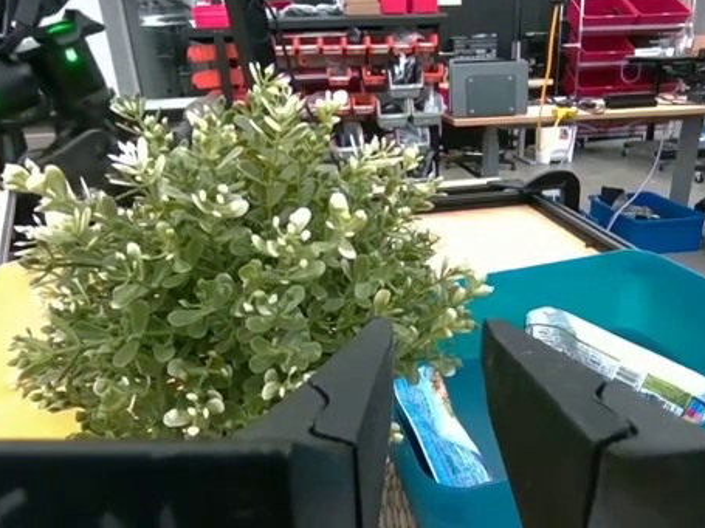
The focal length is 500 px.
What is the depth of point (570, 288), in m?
0.405
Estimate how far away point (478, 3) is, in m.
3.503
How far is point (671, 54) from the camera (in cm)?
282.3
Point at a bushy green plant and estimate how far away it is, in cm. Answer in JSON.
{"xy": [213, 279], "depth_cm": 16.3}
